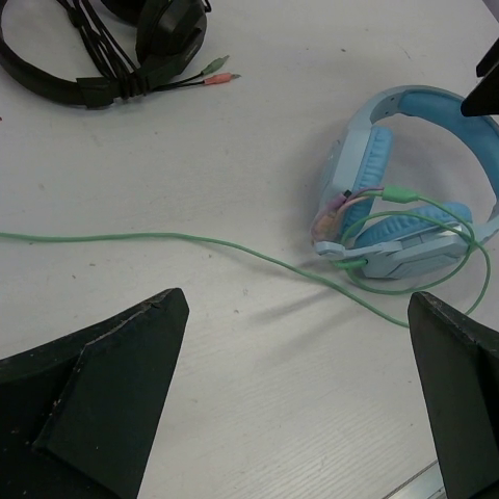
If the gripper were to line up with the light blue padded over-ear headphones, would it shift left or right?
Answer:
right
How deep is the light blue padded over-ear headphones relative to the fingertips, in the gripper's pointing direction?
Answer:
15.3 cm
